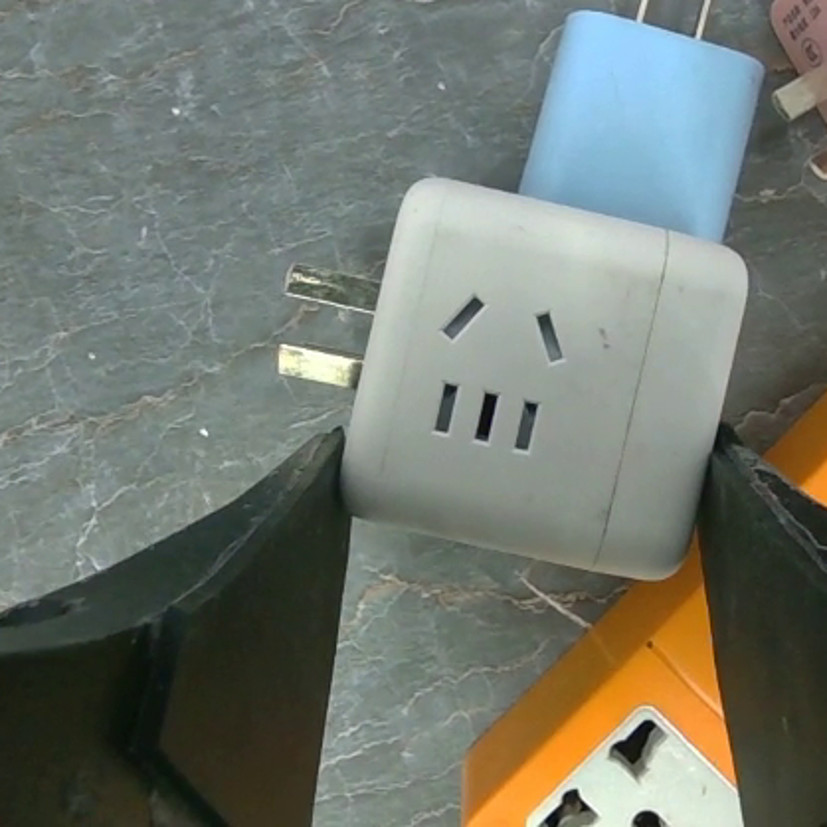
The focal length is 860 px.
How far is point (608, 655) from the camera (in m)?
0.17
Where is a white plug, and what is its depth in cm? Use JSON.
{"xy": [560, 311], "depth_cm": 13.4}
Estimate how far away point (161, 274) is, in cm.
18.6
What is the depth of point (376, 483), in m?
0.13
